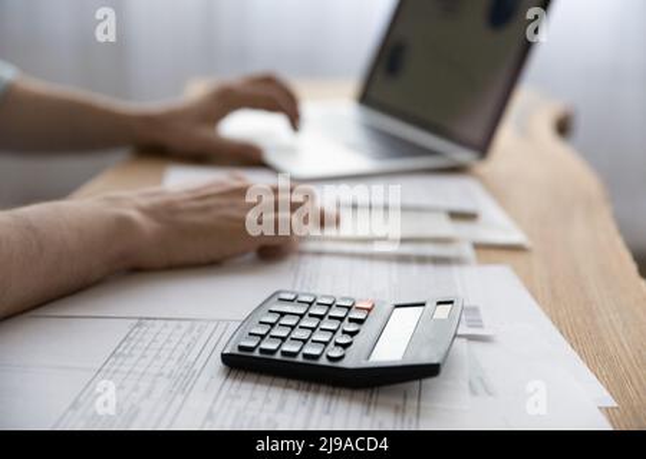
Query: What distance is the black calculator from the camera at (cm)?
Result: ~75.2 centimetres
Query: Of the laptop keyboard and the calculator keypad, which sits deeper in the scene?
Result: the laptop keyboard
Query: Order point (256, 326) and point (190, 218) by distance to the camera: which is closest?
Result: point (256, 326)
